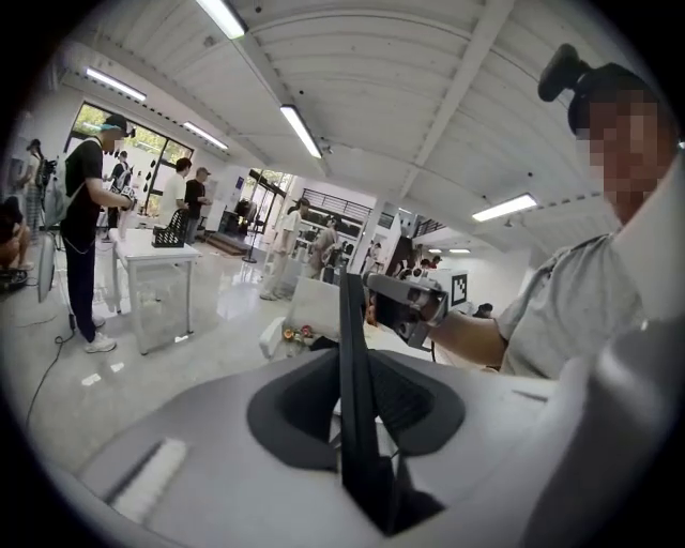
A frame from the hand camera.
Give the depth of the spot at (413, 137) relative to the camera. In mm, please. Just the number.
1683
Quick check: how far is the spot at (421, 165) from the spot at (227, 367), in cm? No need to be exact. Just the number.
320
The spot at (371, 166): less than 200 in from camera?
yes
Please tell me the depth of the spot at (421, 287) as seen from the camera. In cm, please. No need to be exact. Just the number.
24
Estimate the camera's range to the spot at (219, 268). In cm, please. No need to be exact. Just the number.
275
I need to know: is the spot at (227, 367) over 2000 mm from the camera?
no
